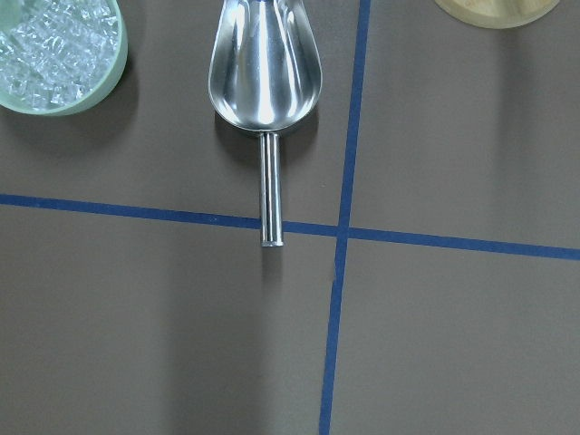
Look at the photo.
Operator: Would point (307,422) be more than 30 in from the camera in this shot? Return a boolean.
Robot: False
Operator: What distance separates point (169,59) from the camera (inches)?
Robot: Approx. 15.7 in
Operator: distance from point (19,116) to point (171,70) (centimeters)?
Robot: Approx. 15.3 cm
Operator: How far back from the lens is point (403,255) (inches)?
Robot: Approx. 15.1 in
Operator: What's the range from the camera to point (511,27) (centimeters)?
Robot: Approx. 39.2 cm
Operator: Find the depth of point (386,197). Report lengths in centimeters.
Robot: Approx. 38.7 cm
